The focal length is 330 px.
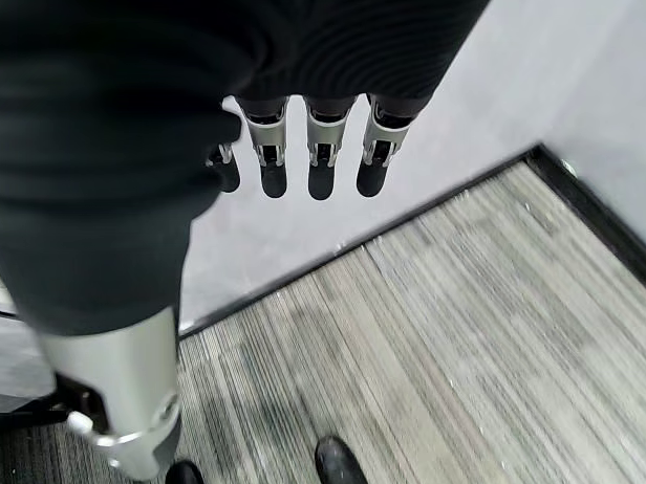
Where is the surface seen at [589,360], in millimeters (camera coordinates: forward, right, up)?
(594, 461, -207)

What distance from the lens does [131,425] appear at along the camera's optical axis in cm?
6.5

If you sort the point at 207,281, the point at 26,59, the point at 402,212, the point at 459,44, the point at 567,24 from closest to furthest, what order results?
the point at 26,59
the point at 459,44
the point at 567,24
the point at 207,281
the point at 402,212

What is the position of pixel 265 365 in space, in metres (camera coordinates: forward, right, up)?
(0.666, -0.118, -0.255)

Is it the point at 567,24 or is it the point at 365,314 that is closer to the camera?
the point at 567,24

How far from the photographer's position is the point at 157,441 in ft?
0.241

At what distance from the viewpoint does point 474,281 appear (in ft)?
2.231

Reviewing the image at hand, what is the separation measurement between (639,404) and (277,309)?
2.133ft

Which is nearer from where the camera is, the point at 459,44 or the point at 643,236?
the point at 459,44

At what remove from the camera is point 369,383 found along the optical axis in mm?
622

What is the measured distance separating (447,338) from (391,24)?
0.656 metres

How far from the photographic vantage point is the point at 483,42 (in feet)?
1.248

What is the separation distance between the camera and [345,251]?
0.700 metres

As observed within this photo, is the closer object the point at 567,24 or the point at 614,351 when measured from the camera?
the point at 567,24

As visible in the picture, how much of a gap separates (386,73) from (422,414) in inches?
25.02

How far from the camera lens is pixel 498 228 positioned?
28.31 inches

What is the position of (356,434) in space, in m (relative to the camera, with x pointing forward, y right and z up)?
(0.589, 0.059, -0.348)

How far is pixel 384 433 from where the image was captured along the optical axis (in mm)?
584

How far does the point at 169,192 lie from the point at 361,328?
0.654 meters

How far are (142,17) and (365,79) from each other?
0.052m

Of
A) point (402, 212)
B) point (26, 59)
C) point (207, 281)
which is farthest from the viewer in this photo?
point (402, 212)

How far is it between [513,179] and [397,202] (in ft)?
1.043

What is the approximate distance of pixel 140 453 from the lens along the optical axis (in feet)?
0.235
